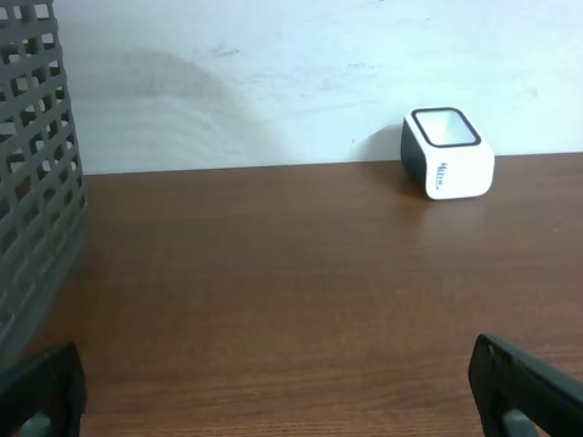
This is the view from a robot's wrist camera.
In this photo, does the surface at (x=447, y=77) lie less than 40in from the point the shot was taken from?
Options: No | Yes
Yes
Depth reading at the surface at (x=514, y=129)?
Options: 35.1in | 50.4in | 24.5in
24.5in
how far apart the surface at (x=467, y=386) and the surface at (x=447, y=77)
Options: 33.2in | 17.8in
17.8in
